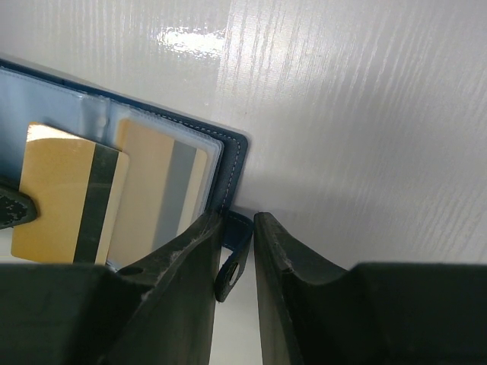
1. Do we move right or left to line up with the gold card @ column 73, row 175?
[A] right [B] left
[B]
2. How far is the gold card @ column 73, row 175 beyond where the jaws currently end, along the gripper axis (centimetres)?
2.2 centimetres.
